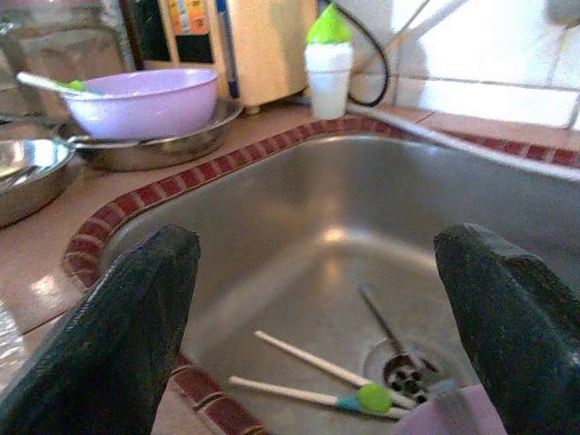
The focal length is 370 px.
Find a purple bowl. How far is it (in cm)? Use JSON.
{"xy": [158, 103], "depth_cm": 29.9}
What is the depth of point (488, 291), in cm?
7.5
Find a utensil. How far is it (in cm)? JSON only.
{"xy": [130, 154], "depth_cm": 30.0}
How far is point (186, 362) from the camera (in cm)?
14.5
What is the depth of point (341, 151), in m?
0.41
